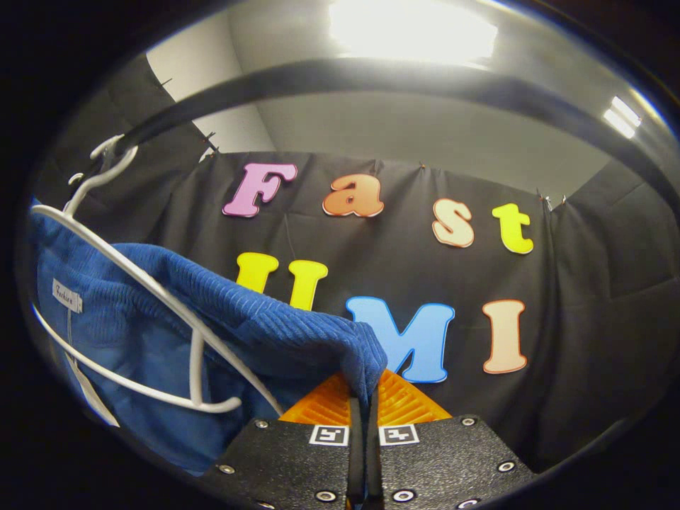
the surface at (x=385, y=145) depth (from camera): 85.0 in
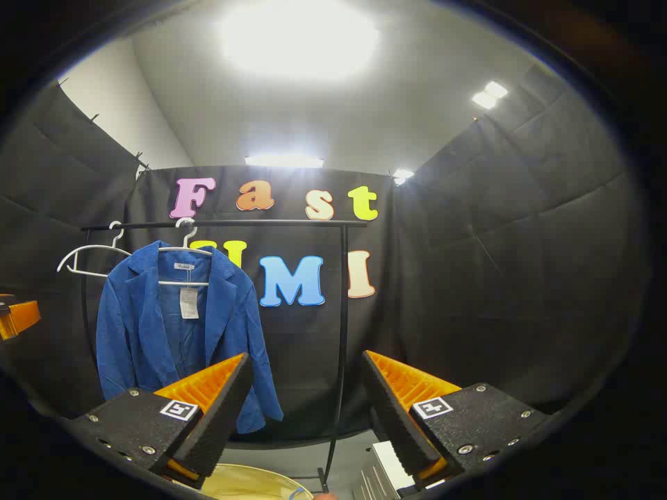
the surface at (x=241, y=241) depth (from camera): 44.8 in
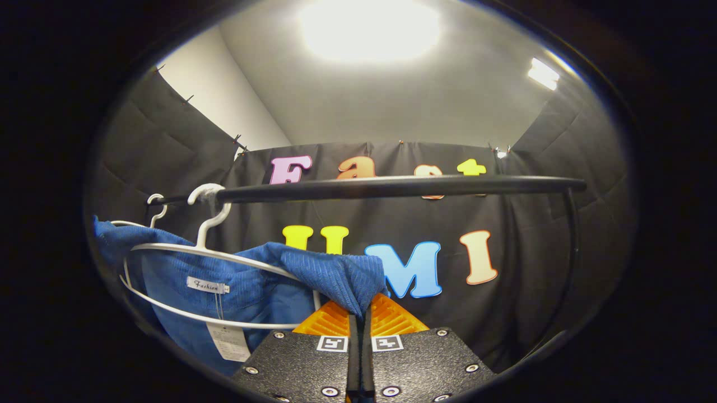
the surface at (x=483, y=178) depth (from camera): 4.6 in
